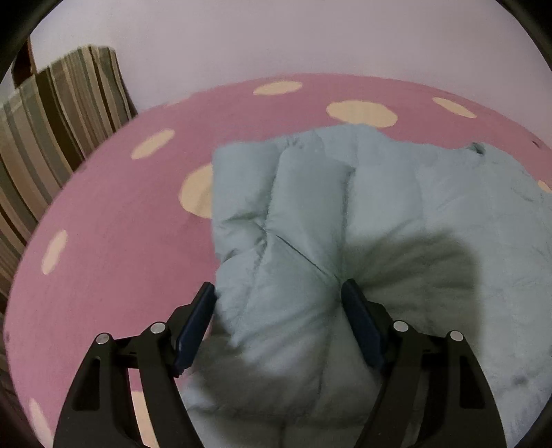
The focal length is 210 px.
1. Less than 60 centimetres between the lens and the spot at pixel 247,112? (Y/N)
Y
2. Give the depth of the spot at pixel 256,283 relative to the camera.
Around 10.4 centimetres
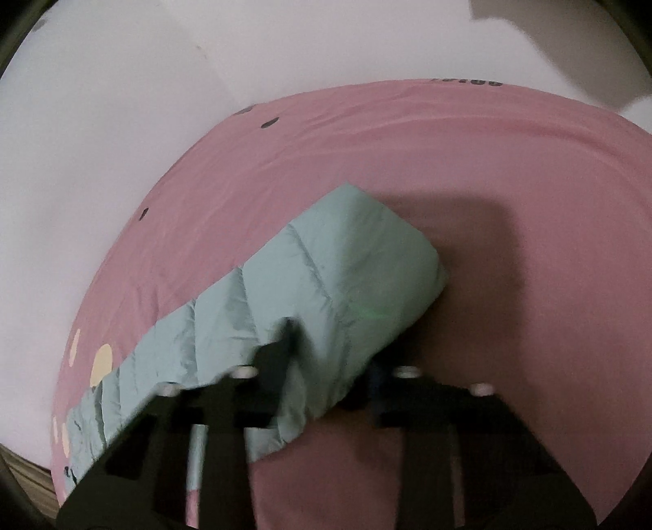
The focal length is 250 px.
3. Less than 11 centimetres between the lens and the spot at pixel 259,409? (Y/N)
Y
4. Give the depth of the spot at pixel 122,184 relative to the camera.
Around 45.5 centimetres
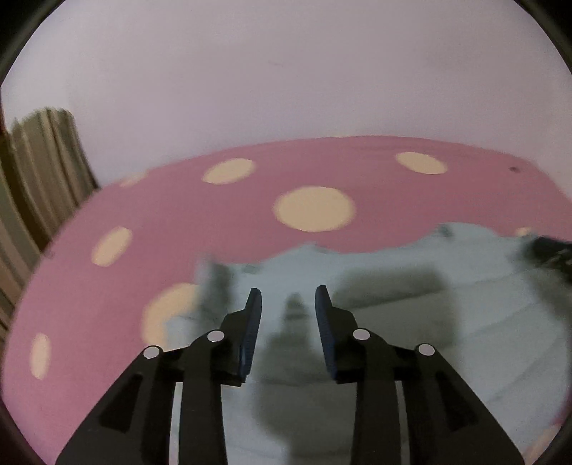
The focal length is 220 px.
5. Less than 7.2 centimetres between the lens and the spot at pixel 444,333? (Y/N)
N
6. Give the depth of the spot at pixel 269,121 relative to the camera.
Around 44.7 centimetres
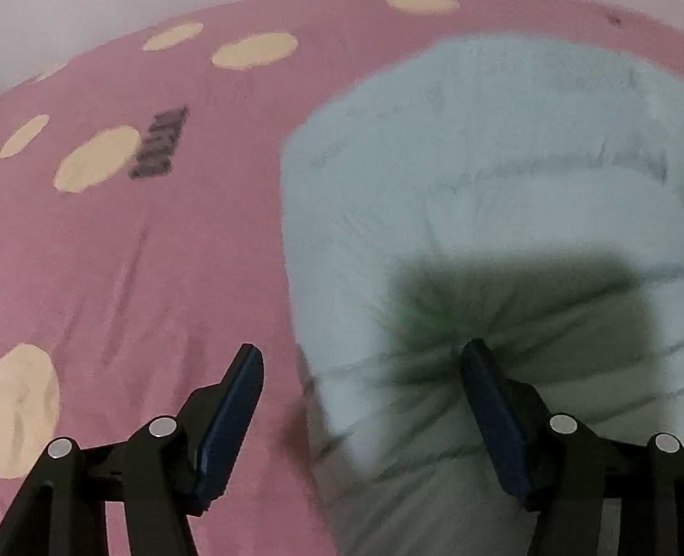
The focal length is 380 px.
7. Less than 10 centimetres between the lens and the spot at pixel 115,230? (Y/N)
N
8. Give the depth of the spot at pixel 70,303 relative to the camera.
Around 19.9 centimetres
